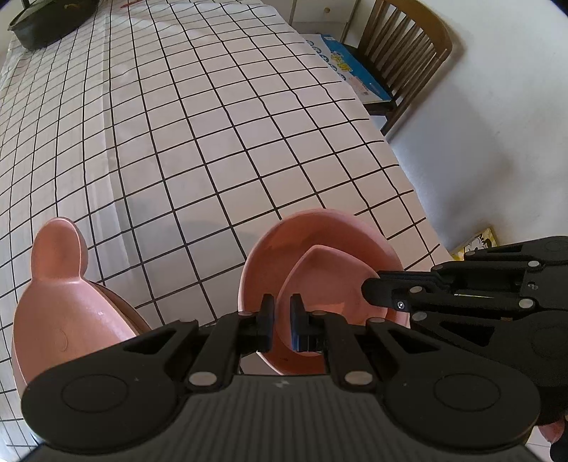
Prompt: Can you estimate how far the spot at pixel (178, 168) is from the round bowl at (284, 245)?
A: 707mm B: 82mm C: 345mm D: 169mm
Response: D

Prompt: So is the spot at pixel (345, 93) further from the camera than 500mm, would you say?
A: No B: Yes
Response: A

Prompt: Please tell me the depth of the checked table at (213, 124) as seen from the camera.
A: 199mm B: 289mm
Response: B

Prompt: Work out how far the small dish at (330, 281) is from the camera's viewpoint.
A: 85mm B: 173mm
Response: B

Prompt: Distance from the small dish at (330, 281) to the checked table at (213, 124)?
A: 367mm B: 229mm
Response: B

